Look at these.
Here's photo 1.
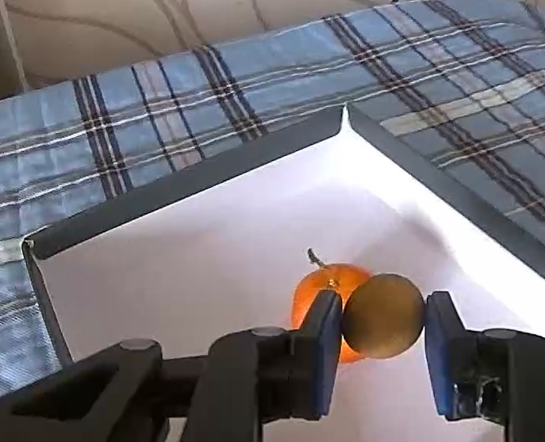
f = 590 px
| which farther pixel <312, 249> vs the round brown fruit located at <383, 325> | Pixel <312, 249>. |
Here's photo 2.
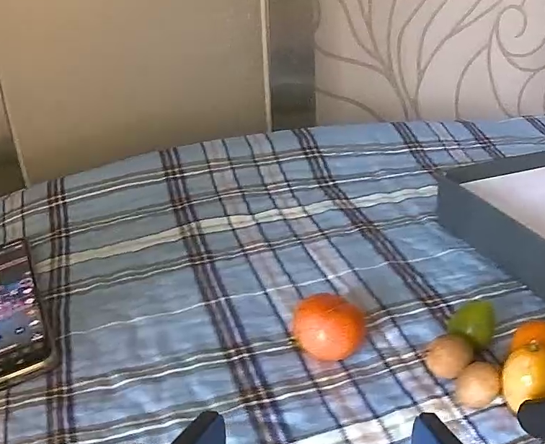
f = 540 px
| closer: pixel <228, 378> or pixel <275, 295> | Pixel <228, 378>. |
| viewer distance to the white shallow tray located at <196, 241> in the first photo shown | 27.5 centimeters. |
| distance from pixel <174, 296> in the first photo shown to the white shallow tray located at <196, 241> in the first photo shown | 3.0 centimeters. |
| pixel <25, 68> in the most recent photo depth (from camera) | 50.6 centimeters. |
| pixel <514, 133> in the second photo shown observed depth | 55.5 centimeters. |
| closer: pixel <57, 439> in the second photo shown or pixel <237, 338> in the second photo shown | Pixel <57, 439> in the second photo shown. |
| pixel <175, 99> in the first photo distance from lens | 36.5 centimeters. |
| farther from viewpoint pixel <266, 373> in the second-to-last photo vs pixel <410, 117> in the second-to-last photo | Pixel <410, 117> in the second-to-last photo. |
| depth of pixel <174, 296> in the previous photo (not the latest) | 25.8 centimeters. |
